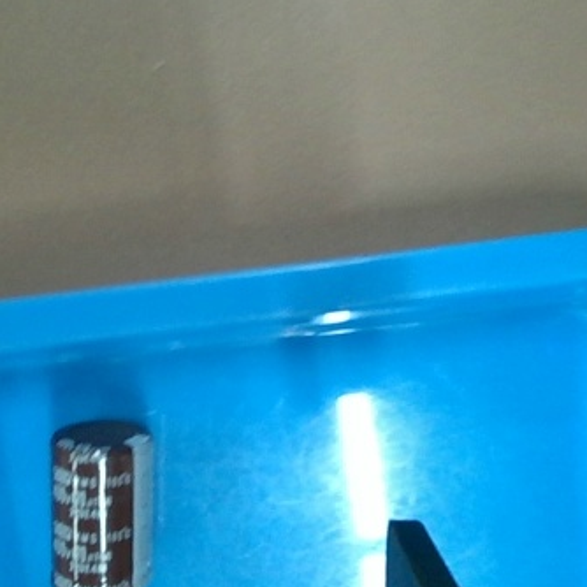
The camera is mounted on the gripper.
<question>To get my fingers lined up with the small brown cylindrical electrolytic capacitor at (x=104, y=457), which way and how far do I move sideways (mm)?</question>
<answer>About 24 mm left.</answer>
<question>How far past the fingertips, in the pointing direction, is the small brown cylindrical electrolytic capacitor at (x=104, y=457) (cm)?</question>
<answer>Roughly 2.6 cm ahead of the tips.</answer>
